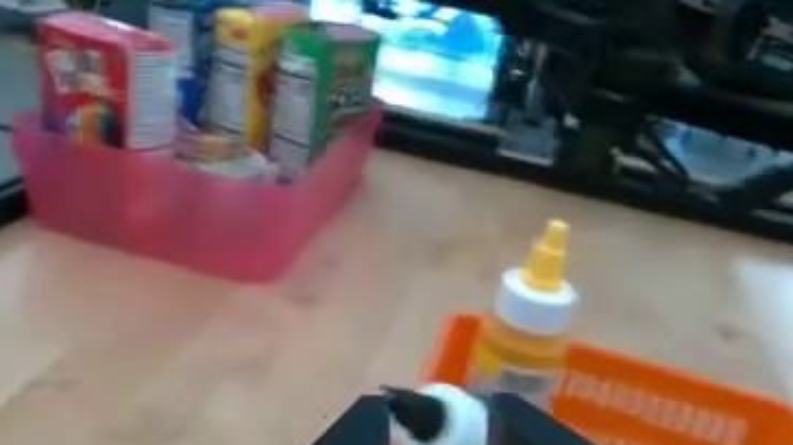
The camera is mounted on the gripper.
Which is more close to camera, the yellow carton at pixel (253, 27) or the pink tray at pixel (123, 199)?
the pink tray

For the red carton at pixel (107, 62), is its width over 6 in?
no

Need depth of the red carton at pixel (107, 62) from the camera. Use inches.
about 15.7 in

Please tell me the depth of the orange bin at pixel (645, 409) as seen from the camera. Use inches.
about 12.2 in

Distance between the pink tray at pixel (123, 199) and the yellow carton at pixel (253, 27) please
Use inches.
about 7.2 in

